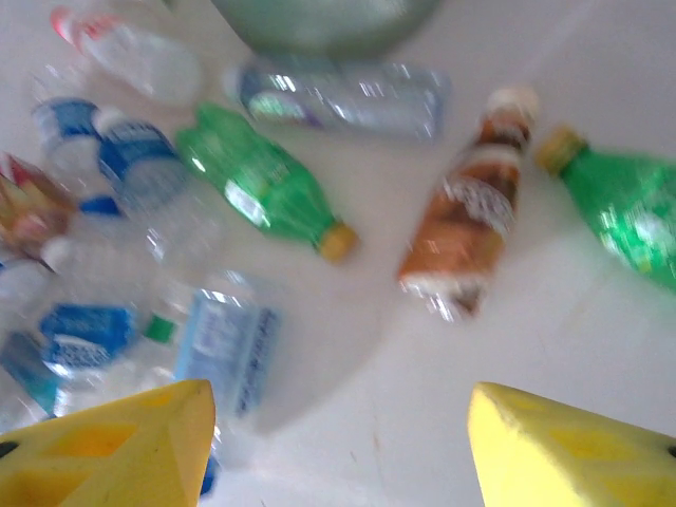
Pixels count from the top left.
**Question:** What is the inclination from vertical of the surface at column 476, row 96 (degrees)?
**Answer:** approx. 90 degrees

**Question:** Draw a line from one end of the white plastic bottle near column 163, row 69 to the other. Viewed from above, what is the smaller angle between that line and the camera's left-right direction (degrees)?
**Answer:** approx. 31 degrees

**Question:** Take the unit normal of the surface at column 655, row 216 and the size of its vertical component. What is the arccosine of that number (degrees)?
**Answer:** approx. 21 degrees

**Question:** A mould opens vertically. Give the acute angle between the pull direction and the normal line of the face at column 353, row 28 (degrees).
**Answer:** approx. 88 degrees

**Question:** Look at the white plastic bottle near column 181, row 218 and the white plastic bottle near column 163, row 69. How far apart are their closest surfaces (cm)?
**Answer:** approx. 2.2 centimetres

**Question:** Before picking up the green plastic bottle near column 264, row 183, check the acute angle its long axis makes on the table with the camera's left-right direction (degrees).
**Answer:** approx. 41 degrees

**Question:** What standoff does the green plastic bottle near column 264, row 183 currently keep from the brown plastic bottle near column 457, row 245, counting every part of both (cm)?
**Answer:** approx. 4.6 centimetres

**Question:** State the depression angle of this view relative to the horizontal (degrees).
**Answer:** approx. 72 degrees

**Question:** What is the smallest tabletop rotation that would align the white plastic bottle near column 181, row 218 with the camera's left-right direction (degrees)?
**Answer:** approx. 61 degrees

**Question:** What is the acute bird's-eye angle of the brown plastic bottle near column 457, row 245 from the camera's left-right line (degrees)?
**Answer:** approx. 65 degrees

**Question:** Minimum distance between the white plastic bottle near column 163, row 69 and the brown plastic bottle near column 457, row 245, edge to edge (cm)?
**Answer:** approx. 23.7 centimetres

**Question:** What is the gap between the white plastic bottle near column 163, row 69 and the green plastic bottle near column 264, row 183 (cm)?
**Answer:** approx. 4.9 centimetres

